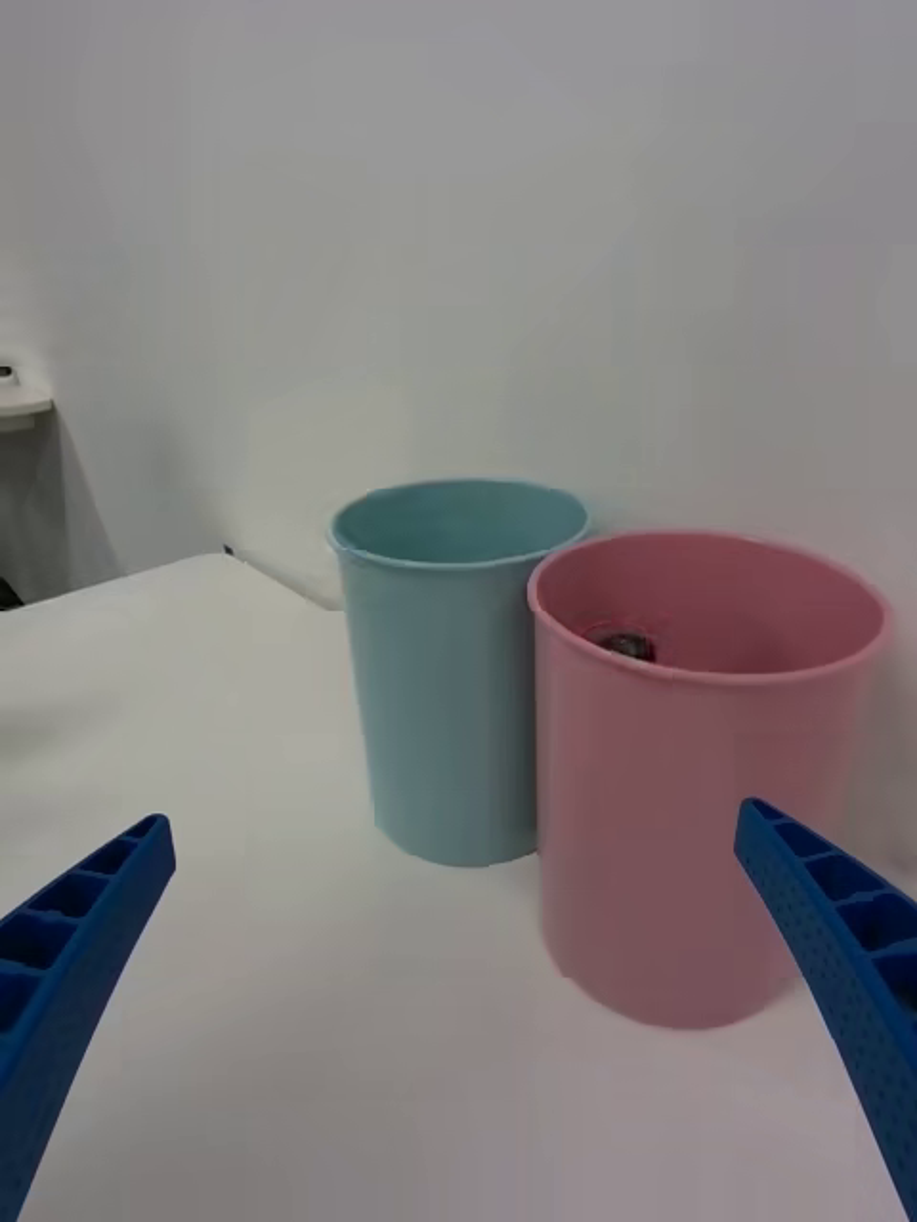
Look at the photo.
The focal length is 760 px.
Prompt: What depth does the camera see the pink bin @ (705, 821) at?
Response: Somewhere near 326 mm.

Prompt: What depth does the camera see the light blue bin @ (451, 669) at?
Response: Somewhere near 429 mm.

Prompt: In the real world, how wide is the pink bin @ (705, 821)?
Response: Just about 143 mm.

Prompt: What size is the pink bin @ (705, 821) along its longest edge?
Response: I make the pink bin @ (705, 821) about 265 mm.

